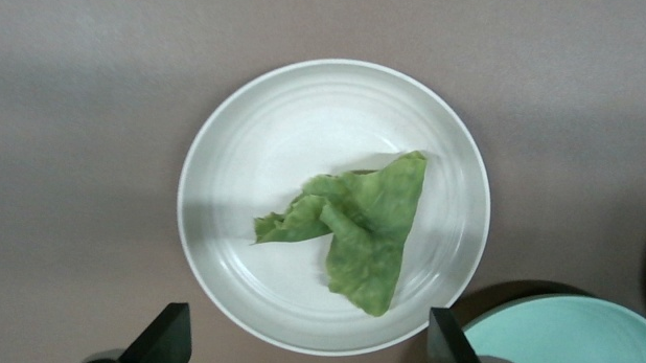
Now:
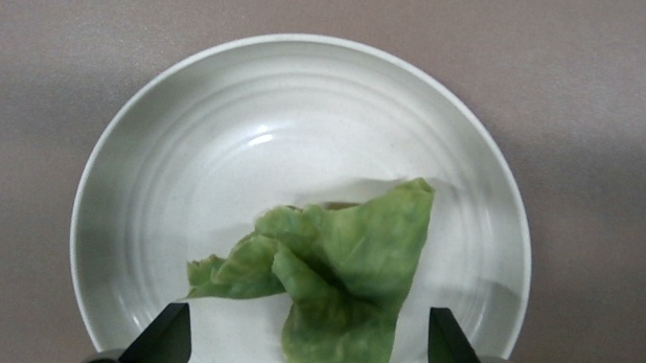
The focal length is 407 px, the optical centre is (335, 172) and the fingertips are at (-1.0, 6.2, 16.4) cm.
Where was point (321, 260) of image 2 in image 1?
[350, 210]
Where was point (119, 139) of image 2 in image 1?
[207, 137]
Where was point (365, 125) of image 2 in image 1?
[376, 115]
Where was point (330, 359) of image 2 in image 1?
[360, 276]
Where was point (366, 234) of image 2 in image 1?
[384, 189]
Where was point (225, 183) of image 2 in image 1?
[279, 161]
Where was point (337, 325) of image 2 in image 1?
[364, 253]
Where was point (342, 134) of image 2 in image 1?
[361, 123]
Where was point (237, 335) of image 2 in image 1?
[290, 268]
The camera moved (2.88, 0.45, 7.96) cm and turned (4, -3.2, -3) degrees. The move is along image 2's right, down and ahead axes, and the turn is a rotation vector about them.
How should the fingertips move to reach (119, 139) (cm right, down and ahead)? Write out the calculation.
Same point in image 1: (207, 137)
Lens distortion: small
With the camera's turn undone = (207, 137) rotated by (-4, 3.2, 3) degrees = (233, 160)
Shift in x = 233 - 119 = 114 px
Pixels from centre = 233 - 335 = -102 px
Depth = (focal length * move right - pixels from centre * move ahead) / shift = (407 * 2.88 - (-102) * 7.96) / 114 = (1172.16 - (-811.92)) / 114 = 1984.08 / 114 = 17.4 cm
Right of the camera = (x - centre x) * depth / focal length = (119 - 335) * 17.4 / 407 = -9.2 cm
Down from the camera = (y - centre y) * depth / focal length = (139 - 172) * 17.4 / 407 = -1.4 cm
Offset = (right, down, depth) - fingertips = (-9.2, -1.4, 17.4) - (-1.0, 6.2, 16.4) = (-8.2, -7.6, 1.0) cm
Between the fingers? no
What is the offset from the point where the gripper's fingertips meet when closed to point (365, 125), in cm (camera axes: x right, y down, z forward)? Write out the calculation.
Same point in image 1: (376, 115)
Lens distortion: small
With the camera's turn undone = (376, 115) rotated by (-4, 3.2, 3) degrees = (401, 146)
Shift in x = 401 - 365 = 36 px
Pixels from centre = 401 - 335 = 66 px
Depth = (focal length * move right - pixels from centre * move ahead) / shift = (407 * 2.88 - 66 * 7.96) / 36 = (1172.16 - 525.36) / 36 = 646.8 / 36 = 18.0 cm
Right of the camera = (x - centre x) * depth / focal length = (365 - 335) * 18.0 / 407 = 1.3 cm
Down from the camera = (y - centre y) * depth / focal length = (125 - 172) * 18.0 / 407 = -2.1 cm
Offset = (right, down, depth) - fingertips = (1.3, -2.1, 18.0) - (-1.0, 6.2, 16.4) = (2.3, -8.3, 1.6) cm
Between the fingers? no
